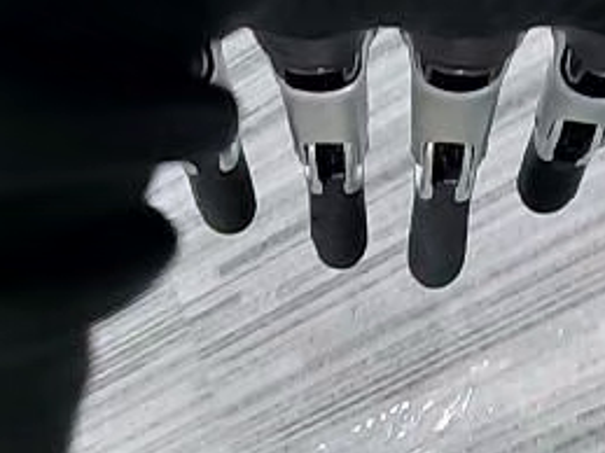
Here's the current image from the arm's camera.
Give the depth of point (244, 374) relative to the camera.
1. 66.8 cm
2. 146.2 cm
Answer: 1. 66.8 cm
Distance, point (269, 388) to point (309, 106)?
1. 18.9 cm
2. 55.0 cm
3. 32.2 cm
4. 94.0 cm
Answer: 2. 55.0 cm
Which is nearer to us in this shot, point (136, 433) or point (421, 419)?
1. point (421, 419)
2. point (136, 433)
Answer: 1. point (421, 419)
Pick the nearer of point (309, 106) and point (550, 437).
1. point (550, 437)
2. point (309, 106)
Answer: 2. point (309, 106)
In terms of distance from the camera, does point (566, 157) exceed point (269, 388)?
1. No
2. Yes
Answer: 1. No
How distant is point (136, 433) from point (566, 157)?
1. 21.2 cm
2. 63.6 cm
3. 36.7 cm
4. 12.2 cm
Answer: 2. 63.6 cm
